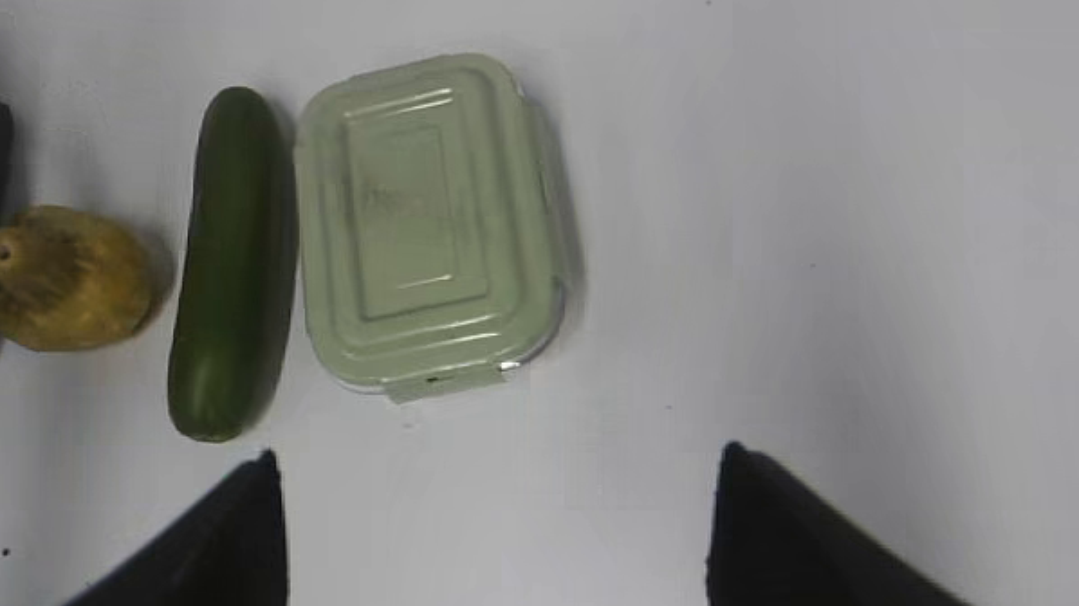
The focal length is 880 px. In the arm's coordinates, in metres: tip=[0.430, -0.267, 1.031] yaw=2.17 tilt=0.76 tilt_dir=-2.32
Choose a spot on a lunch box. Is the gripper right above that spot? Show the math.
Lunch box: at (430, 222)
Going straight down, the gripper lands at: (612, 581)
Offset right in the image ≈ -0.062 m
Offset up in the image ≈ 0.137 m
Image right, in the arm's axes = (cos(yaw), sin(yaw)) = (cos(2.17), sin(2.17)) = (-0.564, 0.826)
Image up, in the arm's axes = (-sin(yaw), cos(yaw)) = (-0.826, -0.564)
Move = offset right · image right + offset up · image up = -0.062 · (-0.564, 0.826) + 0.137 · (-0.826, -0.564) = (-0.078, -0.128) m
Target = tip + move = (0.430, -0.267) + (-0.078, -0.128) = (0.352, -0.395) m
Length of the move = √((-0.078)² + (-0.128)²) = 0.150 m
Lined up (within 0.02 m)? 0.150 ≥ 0.02, so no
